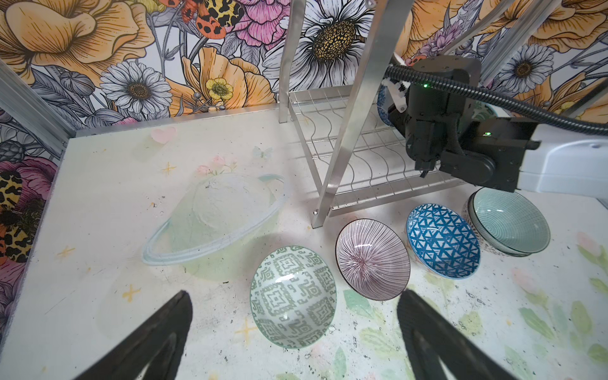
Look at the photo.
If the robot turns its camera a little to the right, does the blue lattice bowl located at (444, 243) move toward the middle of the view?
Yes
If the robot shifts sideways to the camera's right, does it go toward or away from the blue lattice bowl located at (444, 243)?
Toward
